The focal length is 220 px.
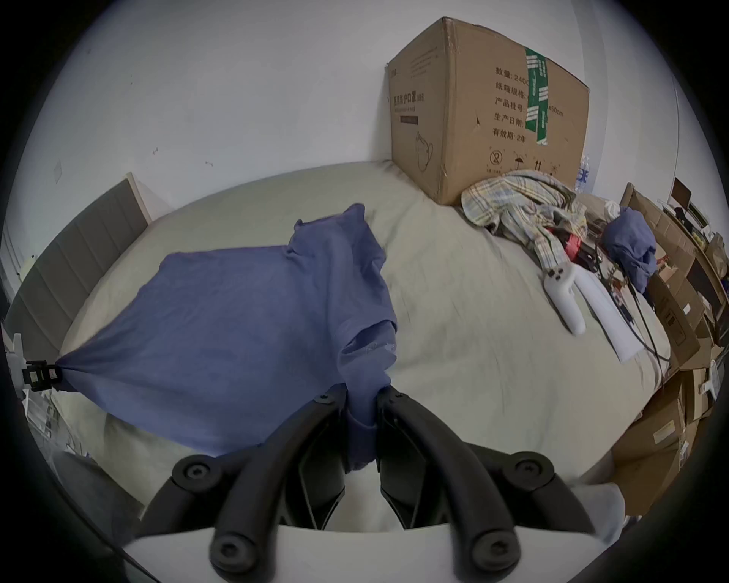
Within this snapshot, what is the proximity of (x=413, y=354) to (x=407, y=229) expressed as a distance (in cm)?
26.8

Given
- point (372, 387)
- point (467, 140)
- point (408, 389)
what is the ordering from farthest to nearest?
point (467, 140) → point (408, 389) → point (372, 387)

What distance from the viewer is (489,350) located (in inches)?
8.75

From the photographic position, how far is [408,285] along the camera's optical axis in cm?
30.3

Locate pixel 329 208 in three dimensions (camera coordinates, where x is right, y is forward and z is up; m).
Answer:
(-0.088, 0.508, 0.208)

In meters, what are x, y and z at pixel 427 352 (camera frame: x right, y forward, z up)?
(0.071, 0.230, -0.067)

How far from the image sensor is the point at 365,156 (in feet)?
3.019

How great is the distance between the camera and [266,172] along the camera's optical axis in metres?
0.898

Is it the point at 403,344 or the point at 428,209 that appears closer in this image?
the point at 403,344

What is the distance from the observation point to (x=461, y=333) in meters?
0.242

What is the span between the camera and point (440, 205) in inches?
19.80

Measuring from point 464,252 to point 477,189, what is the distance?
21.6 centimetres

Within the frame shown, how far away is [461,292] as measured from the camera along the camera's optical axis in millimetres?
288

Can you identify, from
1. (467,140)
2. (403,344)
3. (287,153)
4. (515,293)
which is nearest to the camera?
(403,344)

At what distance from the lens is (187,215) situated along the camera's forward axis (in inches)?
27.47

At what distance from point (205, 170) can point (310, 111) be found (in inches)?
24.22

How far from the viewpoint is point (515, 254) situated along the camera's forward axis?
345 mm

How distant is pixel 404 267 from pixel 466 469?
0.302 metres

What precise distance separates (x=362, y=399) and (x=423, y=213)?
1.501ft

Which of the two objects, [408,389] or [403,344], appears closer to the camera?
[408,389]

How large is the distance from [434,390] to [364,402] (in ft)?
0.442

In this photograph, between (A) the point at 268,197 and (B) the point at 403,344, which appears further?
(A) the point at 268,197

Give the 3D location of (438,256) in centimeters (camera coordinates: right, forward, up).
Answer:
(12.4, 34.7, 6.1)
